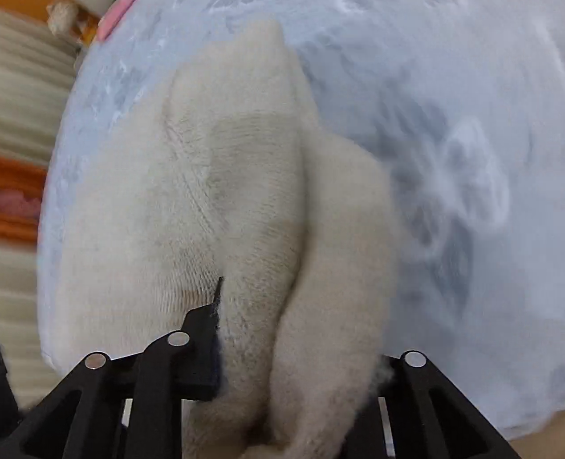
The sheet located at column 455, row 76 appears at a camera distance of 10.8 cm.
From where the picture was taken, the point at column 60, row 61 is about 133.2 cm away.
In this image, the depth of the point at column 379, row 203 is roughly 9.0 cm.
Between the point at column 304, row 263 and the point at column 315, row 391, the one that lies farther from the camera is the point at column 304, row 263.
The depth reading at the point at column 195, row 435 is 6.8 cm.
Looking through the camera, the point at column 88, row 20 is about 124.8 cm away.
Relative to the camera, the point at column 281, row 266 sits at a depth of 8.8 cm.
